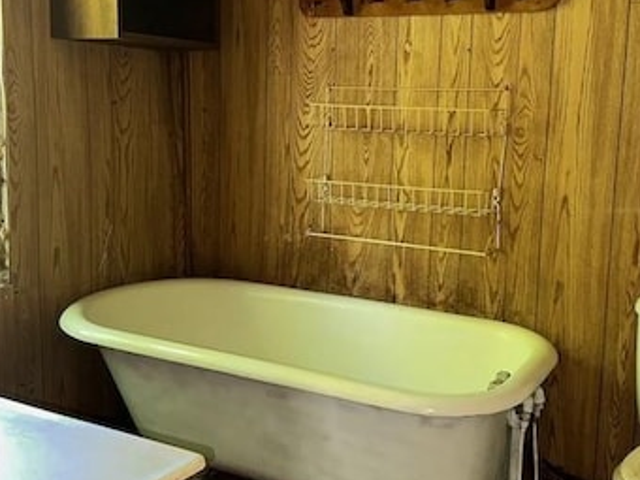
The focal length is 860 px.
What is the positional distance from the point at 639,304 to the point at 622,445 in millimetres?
537

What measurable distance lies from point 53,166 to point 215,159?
0.69 metres

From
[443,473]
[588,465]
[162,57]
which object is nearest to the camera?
[443,473]

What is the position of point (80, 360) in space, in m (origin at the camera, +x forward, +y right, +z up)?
(3.15, -0.86, -0.43)

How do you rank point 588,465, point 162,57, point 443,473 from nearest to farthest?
point 443,473
point 588,465
point 162,57

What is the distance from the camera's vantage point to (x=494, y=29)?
277 centimetres

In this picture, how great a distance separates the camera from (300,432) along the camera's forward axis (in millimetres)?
2435

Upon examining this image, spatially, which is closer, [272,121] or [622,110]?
[622,110]

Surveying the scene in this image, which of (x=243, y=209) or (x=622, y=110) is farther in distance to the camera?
(x=243, y=209)

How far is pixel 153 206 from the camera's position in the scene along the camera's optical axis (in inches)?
133

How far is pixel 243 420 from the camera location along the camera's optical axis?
8.30 ft

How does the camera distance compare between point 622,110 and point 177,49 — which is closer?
point 622,110

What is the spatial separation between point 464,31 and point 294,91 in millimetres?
702

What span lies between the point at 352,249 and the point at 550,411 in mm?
894

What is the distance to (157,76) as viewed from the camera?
3.32m

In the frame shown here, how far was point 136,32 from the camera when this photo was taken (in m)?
2.87

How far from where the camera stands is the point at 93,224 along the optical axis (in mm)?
3132

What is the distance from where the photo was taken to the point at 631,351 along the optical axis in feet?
8.74

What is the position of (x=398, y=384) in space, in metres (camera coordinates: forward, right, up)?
(2.92, 0.27, -0.49)

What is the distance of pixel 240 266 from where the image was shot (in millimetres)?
3433

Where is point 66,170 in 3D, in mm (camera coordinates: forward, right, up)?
(3007, -874, 242)

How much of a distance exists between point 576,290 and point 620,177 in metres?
0.39

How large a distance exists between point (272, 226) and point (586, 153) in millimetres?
1238
